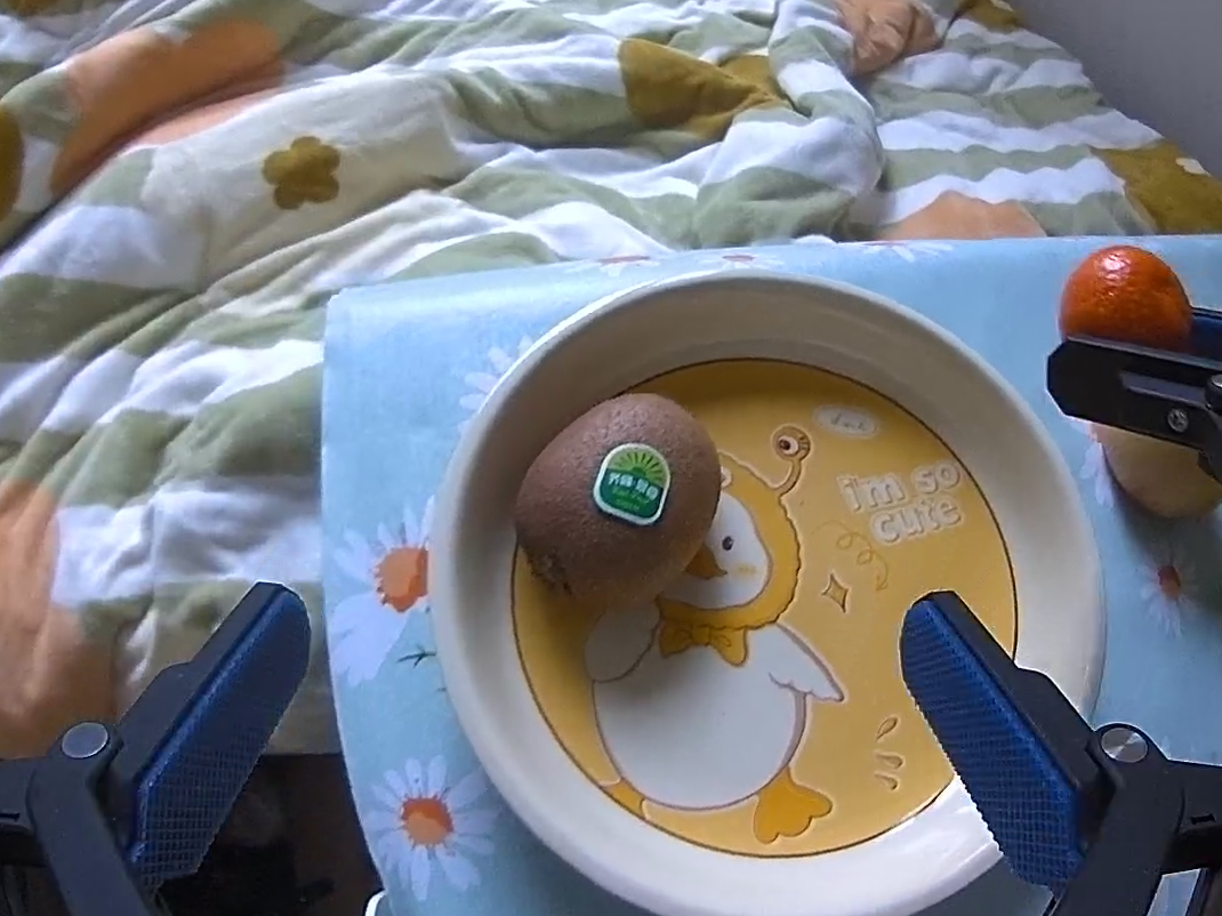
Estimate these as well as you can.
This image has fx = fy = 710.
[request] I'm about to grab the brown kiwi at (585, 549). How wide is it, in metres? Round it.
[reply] 0.06 metres
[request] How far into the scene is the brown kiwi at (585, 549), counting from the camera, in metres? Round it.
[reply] 0.17 metres
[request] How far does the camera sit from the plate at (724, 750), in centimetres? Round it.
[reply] 17 centimetres
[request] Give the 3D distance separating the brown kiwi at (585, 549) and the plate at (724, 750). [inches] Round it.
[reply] 3 inches
